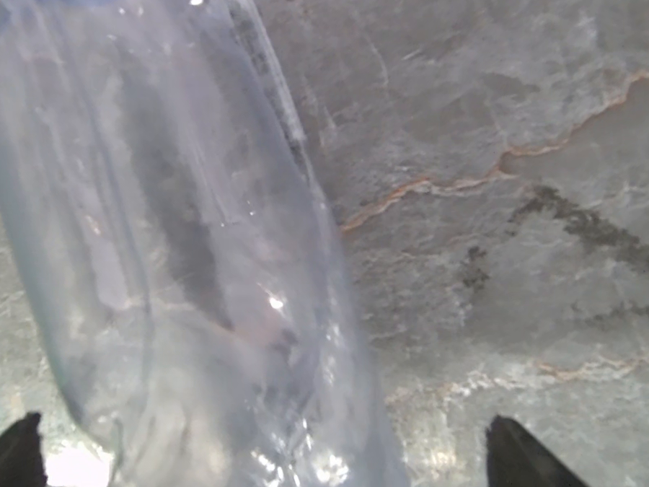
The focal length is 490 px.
- Could you estimate how far point (504, 202) is from the camera?
- 0.117 m
- Work out how far point (544, 85) is from the camera's viewpoint.
- 0.111 m
- how far away is point (580, 306) from the camera in this shot
- 0.123 m
- What's the distance to point (462, 403) from the camera position?
- 0.129 m
- Estimate depth: point (525, 294).
- 0.122 m
- Let me check the distance from point (504, 202) to point (462, 403).
- 0.047 m
